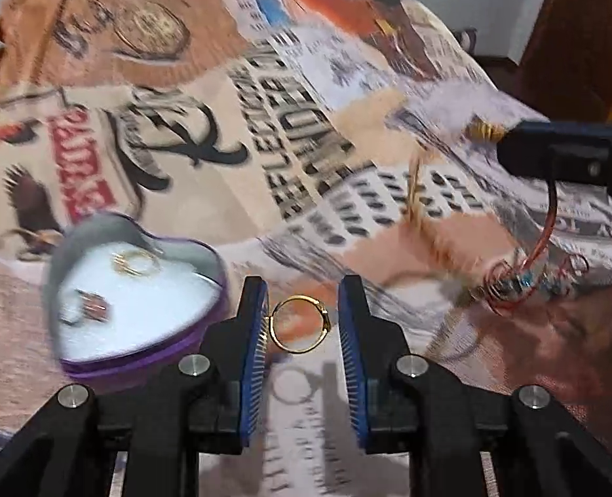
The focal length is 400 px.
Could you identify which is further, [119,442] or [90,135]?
[90,135]

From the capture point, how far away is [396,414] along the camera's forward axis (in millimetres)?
76

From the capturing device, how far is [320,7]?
647mm

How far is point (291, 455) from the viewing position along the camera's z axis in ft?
0.461

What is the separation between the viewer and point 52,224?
0.774ft

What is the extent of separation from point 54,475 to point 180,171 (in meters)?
0.248

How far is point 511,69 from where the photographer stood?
196.3cm

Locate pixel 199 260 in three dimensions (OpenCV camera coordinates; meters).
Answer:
(-0.058, 0.007, 0.214)

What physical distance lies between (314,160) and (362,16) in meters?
0.490

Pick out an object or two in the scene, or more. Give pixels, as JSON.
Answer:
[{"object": "ring", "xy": [299, 323]}]

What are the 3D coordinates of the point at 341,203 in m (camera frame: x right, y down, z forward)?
(0.021, -0.027, 0.241)

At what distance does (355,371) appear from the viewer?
9.0 cm

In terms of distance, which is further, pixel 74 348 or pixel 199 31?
pixel 199 31

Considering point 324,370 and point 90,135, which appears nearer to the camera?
point 324,370

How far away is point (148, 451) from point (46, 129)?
307 mm

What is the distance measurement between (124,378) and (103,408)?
112 mm

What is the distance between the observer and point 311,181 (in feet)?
0.934

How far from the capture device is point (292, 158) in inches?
12.14
